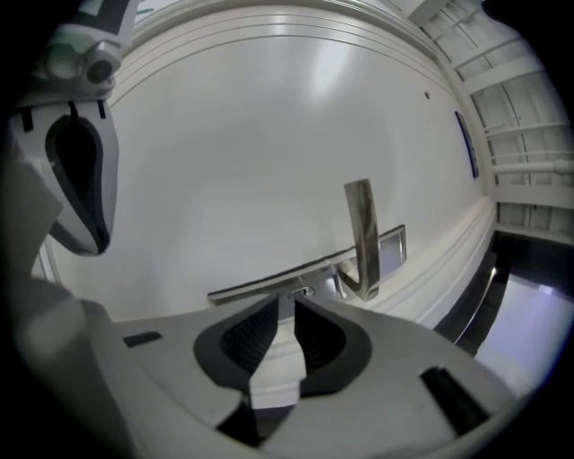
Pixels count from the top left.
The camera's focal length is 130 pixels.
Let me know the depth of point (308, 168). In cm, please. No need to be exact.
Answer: ~15cm
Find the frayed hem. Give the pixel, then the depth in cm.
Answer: no frayed hem in view
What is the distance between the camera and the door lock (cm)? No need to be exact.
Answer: ~16cm
